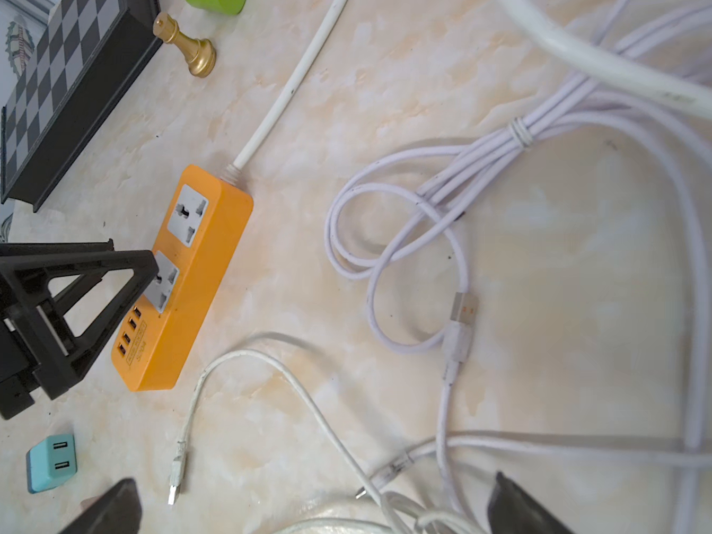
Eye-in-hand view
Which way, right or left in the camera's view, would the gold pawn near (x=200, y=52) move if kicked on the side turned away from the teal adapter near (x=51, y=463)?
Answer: left
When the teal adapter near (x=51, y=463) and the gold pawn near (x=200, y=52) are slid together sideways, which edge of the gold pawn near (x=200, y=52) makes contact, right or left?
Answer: left
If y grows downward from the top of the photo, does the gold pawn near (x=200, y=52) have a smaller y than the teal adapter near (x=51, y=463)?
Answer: yes
